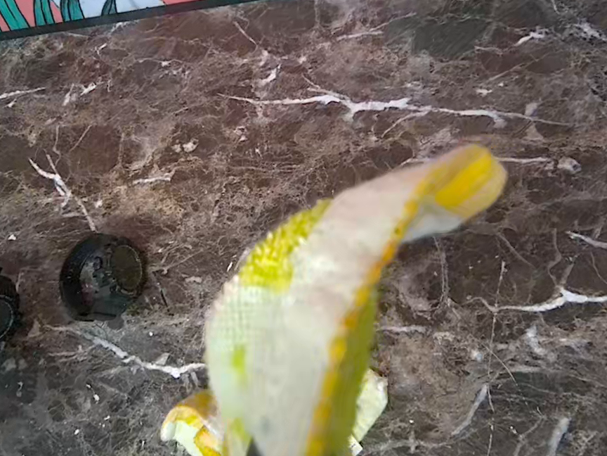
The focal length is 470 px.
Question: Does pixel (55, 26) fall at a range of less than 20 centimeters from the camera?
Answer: no

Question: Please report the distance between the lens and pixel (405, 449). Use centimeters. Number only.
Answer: 36.7

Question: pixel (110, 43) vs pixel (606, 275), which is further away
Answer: pixel (110, 43)

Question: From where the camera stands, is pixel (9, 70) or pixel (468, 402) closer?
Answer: pixel (468, 402)

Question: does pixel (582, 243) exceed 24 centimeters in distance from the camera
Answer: yes

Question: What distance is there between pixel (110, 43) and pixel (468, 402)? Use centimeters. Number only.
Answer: 50.8

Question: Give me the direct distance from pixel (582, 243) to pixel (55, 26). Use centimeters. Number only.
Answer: 64.4

